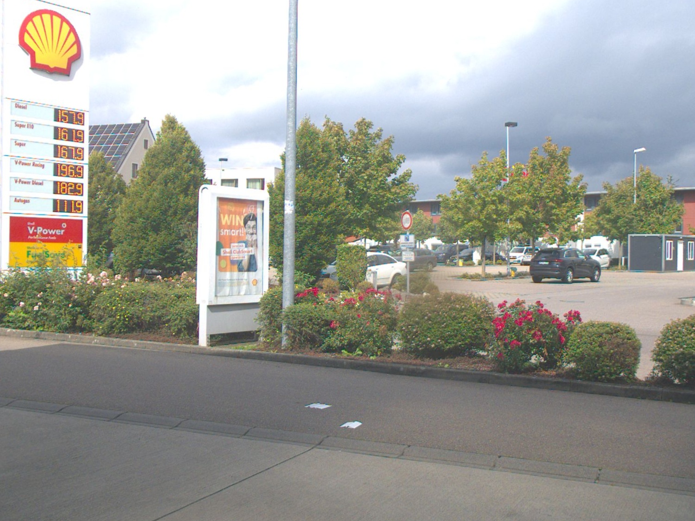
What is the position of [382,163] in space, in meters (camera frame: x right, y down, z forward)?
(1.47, -3.87, 31.38)

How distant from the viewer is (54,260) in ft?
48.7

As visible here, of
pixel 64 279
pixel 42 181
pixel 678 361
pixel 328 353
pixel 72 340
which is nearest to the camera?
pixel 678 361

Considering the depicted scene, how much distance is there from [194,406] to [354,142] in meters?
24.4

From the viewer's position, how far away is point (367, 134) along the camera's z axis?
33079 millimetres

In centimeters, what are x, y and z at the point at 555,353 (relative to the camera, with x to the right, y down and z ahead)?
(266, 114, 964)

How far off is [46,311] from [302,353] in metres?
5.75

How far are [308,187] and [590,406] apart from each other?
19.4 metres

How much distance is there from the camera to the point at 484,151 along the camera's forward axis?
127 feet

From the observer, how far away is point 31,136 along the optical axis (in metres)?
16.9

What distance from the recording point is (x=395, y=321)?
36.6 ft

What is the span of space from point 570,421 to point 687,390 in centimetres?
190

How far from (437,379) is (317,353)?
7.31 feet

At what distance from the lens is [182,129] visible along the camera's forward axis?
33959mm

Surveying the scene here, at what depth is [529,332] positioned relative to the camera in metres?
9.22

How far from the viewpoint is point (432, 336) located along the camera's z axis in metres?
10.2

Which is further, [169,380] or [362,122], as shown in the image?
[362,122]

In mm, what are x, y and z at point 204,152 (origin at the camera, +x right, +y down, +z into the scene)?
(-6505, -4673, 33865)

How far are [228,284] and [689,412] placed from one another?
799 cm

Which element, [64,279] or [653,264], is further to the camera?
[653,264]

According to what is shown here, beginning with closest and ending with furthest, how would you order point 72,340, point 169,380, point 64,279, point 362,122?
1. point 169,380
2. point 72,340
3. point 64,279
4. point 362,122

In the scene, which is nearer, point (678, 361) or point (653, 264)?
point (678, 361)

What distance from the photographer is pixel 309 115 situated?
2730 cm
